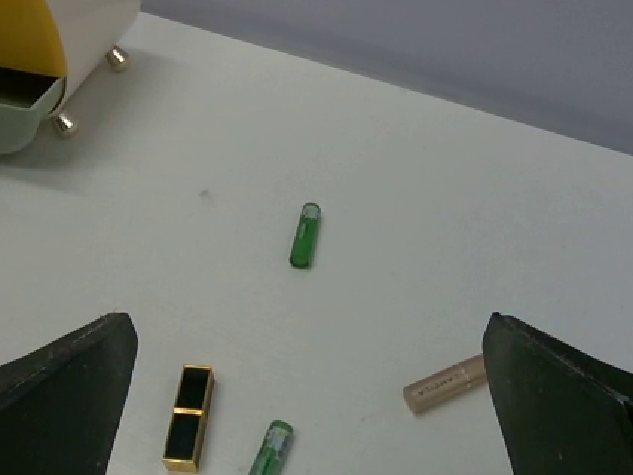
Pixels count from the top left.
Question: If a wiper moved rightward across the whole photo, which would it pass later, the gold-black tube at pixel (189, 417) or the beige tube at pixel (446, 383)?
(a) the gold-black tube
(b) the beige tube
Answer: b

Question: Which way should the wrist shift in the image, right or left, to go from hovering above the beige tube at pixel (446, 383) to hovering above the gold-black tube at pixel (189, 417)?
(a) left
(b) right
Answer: a

